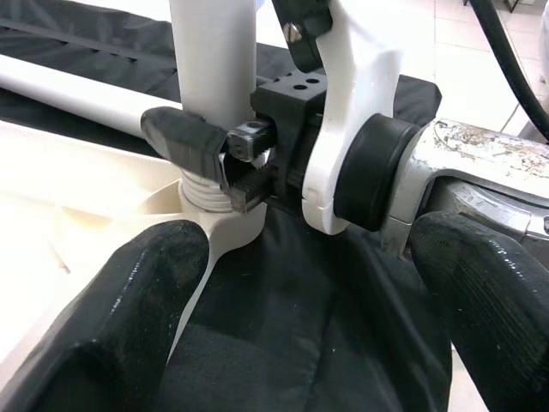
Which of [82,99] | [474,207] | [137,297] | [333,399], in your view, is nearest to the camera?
[137,297]

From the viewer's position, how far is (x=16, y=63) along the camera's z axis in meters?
0.298

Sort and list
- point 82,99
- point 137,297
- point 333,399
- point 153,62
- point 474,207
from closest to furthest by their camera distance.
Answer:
1. point 137,297
2. point 474,207
3. point 333,399
4. point 82,99
5. point 153,62

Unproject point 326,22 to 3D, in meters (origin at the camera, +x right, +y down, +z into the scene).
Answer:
(0.015, -0.056, 0.107)

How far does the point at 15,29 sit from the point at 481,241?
50.5 centimetres

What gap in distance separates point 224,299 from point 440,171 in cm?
14.8

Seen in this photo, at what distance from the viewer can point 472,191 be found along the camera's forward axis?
107mm

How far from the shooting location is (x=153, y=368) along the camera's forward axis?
0.069 metres

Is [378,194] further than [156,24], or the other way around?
[156,24]

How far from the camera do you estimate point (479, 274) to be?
0.228 feet

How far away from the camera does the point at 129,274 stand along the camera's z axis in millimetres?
65

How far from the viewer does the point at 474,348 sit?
70 mm

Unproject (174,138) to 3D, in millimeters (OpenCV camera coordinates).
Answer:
(-44, -29, 150)

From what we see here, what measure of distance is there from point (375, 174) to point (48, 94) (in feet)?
0.959

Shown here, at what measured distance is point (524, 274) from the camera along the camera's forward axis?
63mm

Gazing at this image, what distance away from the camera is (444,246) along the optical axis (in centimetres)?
8.3

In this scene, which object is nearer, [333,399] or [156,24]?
[333,399]

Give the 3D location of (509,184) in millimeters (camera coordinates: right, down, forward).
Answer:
(68, -6, 102)

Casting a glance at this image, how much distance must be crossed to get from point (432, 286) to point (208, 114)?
11.8 centimetres

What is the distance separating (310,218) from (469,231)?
0.223 feet

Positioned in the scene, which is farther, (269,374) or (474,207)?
(269,374)

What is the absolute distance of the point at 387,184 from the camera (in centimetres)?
12.1

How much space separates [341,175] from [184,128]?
0.071 meters
